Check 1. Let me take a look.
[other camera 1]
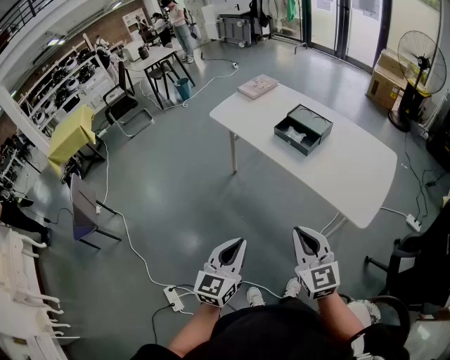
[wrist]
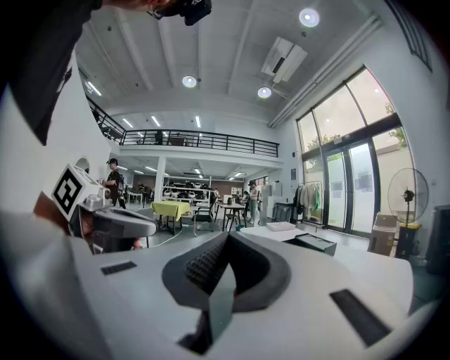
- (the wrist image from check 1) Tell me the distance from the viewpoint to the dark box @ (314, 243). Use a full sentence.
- The distance from the camera to the dark box @ (314, 243) is 0.47 metres.
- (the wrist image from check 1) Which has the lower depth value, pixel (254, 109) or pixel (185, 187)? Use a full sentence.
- Looking at pixel (254, 109) and pixel (185, 187), the camera sits closer to pixel (185, 187).
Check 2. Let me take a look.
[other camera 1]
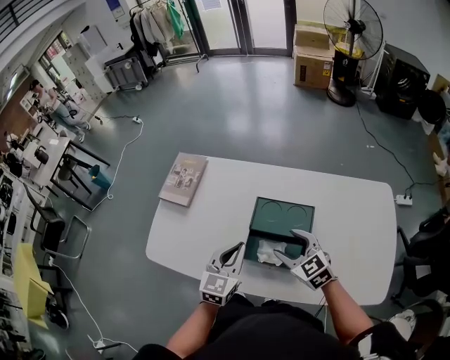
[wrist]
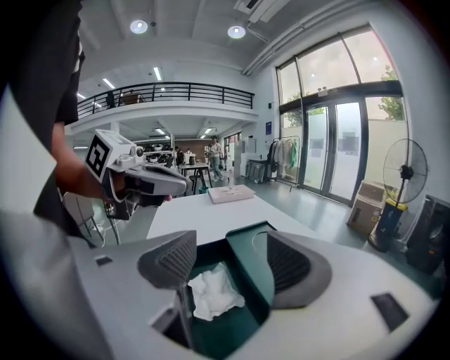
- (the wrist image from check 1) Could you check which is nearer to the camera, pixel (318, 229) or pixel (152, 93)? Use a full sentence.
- Pixel (318, 229) and pixel (152, 93) differ in depth, and the closer of them is pixel (318, 229).
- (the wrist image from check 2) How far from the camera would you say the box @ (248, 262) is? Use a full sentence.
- The picture puts the box @ (248, 262) at a depth of 0.19 metres.
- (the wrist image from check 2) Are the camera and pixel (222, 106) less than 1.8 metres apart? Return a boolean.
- False
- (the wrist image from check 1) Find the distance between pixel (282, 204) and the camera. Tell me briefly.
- Looking through the camera, pixel (282, 204) is about 3.93 metres away.
